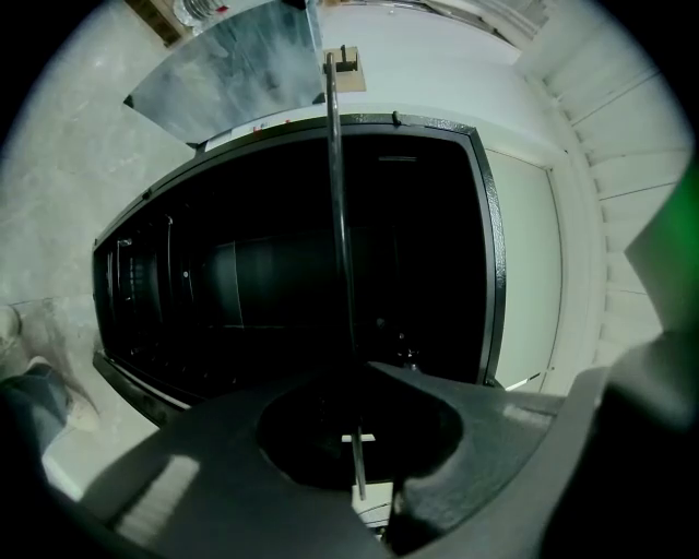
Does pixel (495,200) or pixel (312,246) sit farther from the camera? Pixel (312,246).
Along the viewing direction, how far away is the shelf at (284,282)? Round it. 43 cm.
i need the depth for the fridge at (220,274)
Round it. 43 cm.
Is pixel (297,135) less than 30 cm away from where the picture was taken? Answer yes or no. Yes.
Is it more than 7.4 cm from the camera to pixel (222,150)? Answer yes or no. Yes.
